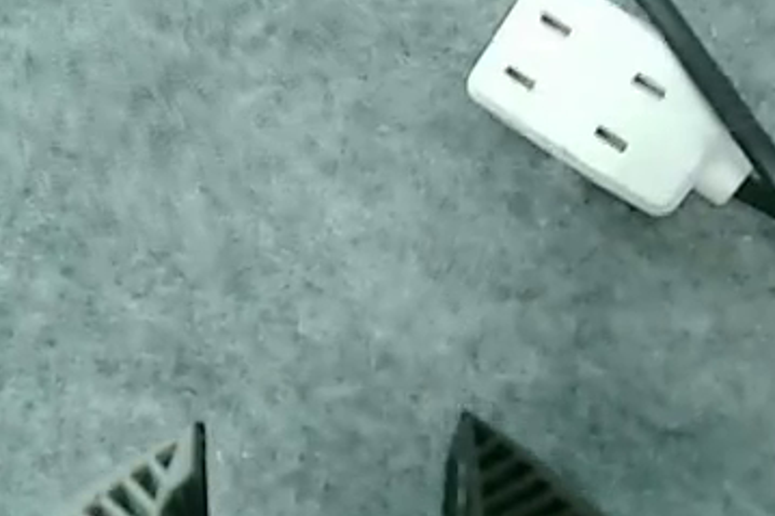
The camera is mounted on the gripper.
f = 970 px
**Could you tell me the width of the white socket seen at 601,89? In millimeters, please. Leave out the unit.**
29

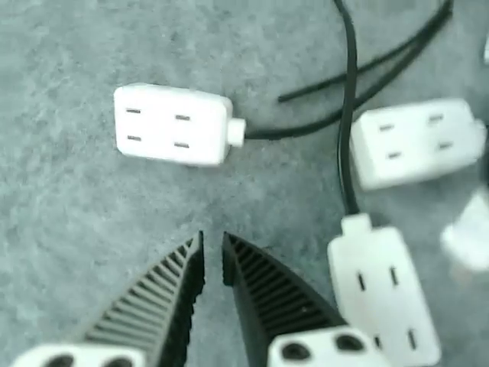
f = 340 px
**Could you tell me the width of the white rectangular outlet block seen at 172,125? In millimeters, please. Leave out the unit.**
32

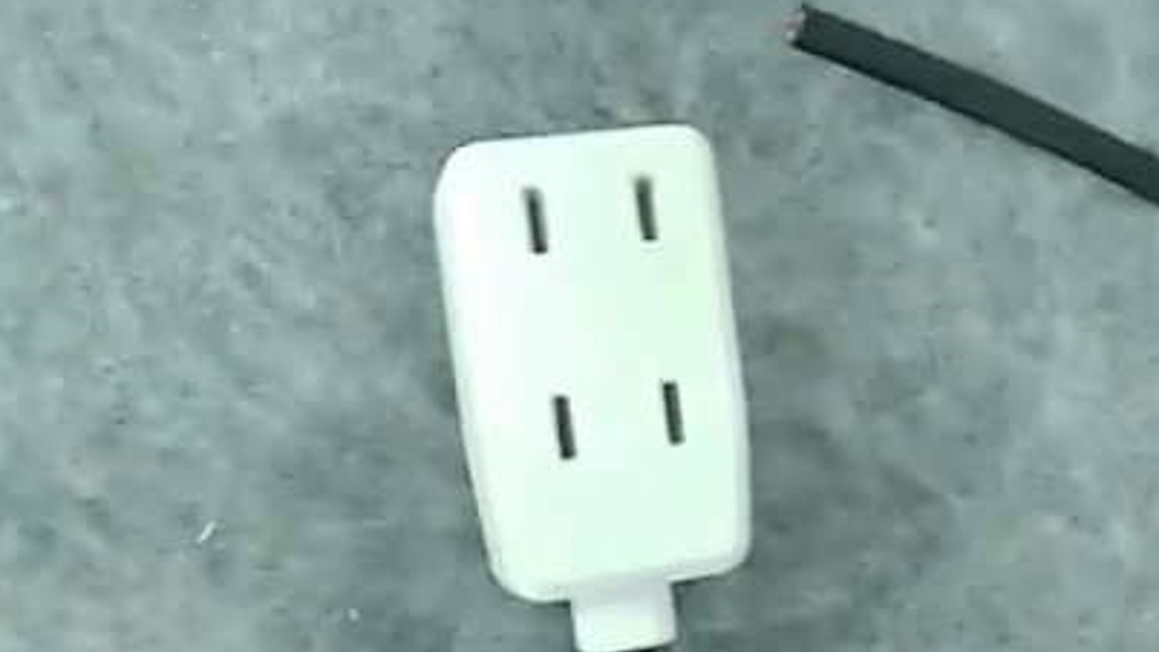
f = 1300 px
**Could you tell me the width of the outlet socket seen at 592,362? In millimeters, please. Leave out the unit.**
31

